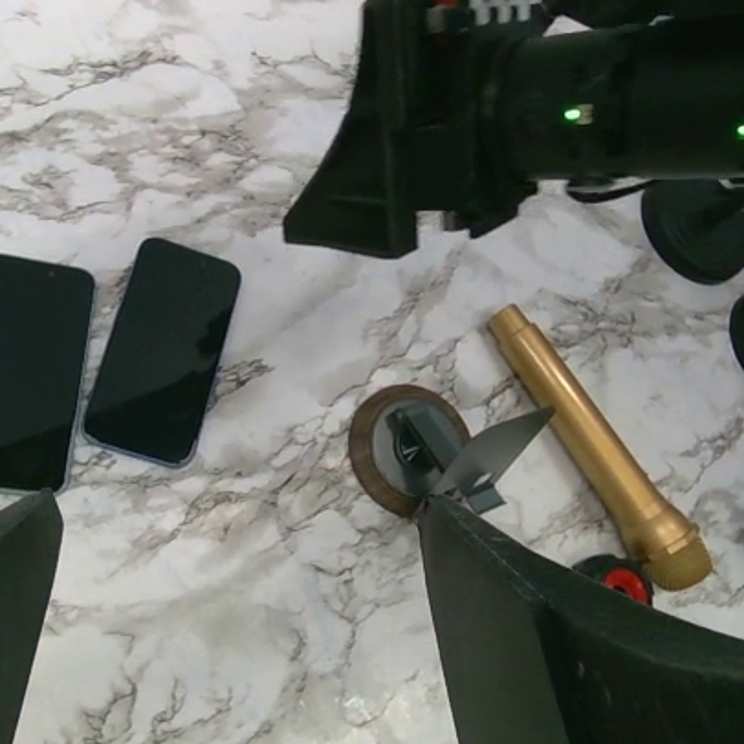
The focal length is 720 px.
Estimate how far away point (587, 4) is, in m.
0.415
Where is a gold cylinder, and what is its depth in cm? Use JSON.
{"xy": [660, 537], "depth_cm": 49.0}
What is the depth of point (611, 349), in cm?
58.0
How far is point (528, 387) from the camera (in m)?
0.529
